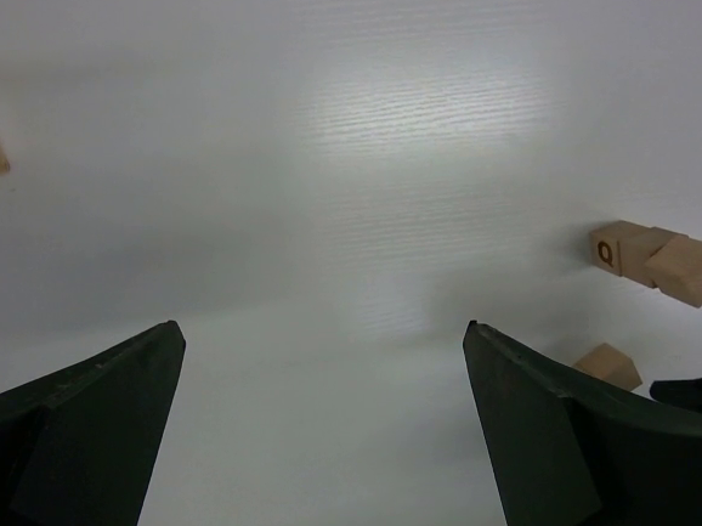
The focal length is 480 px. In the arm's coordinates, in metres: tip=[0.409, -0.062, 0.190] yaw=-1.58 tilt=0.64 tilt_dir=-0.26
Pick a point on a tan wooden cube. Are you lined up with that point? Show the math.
Tan wooden cube: at (606, 239)
Where the gripper would land if it went straight down: (283, 235)
Gap right in the picture: about 0.238 m
Gap up in the picture: about -0.011 m
Picture right, in the arm's axes = (cos(yaw), sin(yaw)) = (cos(-1.58), sin(-1.58)) = (-0.009, -1.000)
Picture up, in the arm's axes = (-sin(yaw), cos(yaw)) = (1.000, -0.009)
Move = gap right * picture right + gap up * picture up = 0.238 * (-0.009, -1.000) + (-0.011) * (1.000, -0.009) = (-0.013, -0.238) m
Target = tip + move = (0.409, -0.062) + (-0.013, -0.238) = (0.396, -0.300) m
Distance to move = sqrt((-0.013)^2 + (-0.238)^2) = 0.238 m
Lined up (within 0.02 m)? 0.238 >= 0.02, so no
